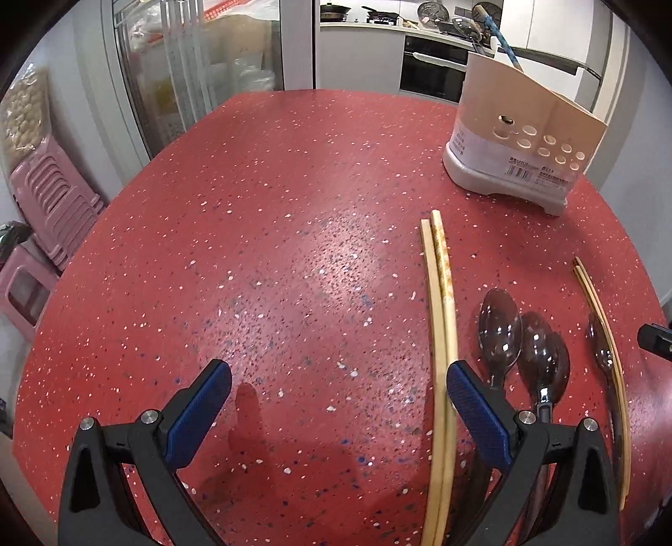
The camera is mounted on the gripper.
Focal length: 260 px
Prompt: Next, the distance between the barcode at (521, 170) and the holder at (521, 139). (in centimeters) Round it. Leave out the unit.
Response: 3

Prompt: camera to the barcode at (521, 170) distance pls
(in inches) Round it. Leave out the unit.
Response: 7

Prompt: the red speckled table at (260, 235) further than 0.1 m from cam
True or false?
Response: true

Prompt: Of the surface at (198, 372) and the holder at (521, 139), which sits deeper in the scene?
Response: holder at (521, 139)

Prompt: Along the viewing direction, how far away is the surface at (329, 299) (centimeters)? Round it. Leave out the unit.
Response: 15

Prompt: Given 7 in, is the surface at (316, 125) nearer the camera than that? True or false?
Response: false

